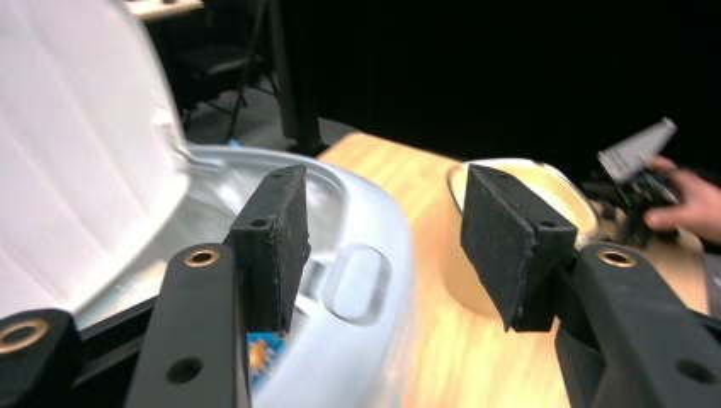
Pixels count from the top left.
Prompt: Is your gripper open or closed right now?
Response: My gripper is open.

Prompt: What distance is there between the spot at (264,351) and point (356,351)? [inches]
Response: ~7.3 inches

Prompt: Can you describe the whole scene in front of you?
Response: I see a light wooden table with a pale appliance-like container whose white lid is raised, and a cream-coloured round container to its right. A person's hand is at the right edge near a dark device, and the background is mostly black with some furniture at the upper left.

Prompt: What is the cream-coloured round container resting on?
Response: On the wooden table.

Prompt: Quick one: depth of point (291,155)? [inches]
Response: ~9.4 inches

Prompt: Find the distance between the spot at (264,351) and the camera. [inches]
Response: ~11.7 inches

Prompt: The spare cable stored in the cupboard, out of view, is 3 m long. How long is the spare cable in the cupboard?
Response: The spare cable is 3 m long.

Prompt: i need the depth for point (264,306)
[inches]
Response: ~3.1 inches

